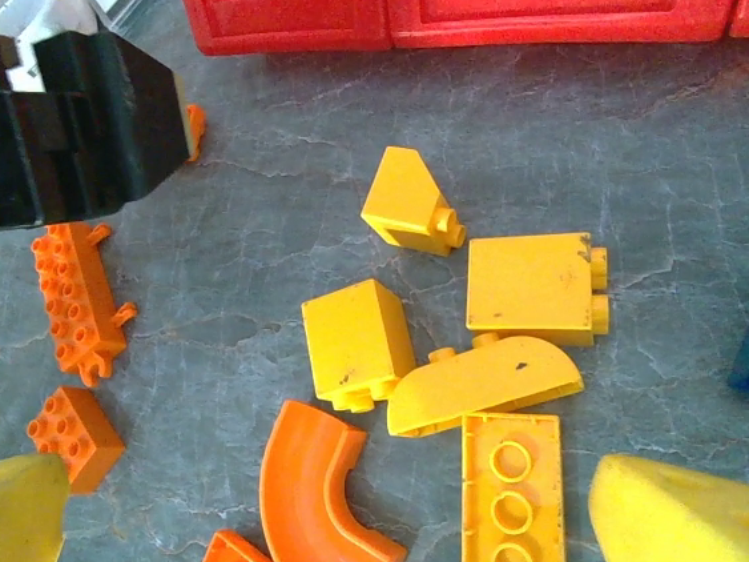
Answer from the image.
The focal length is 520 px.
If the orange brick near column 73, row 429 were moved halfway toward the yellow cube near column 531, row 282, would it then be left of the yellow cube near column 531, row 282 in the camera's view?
Yes

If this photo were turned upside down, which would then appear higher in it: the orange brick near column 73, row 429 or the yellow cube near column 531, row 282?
The orange brick

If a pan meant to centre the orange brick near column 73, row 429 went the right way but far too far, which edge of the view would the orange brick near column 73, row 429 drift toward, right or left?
Right

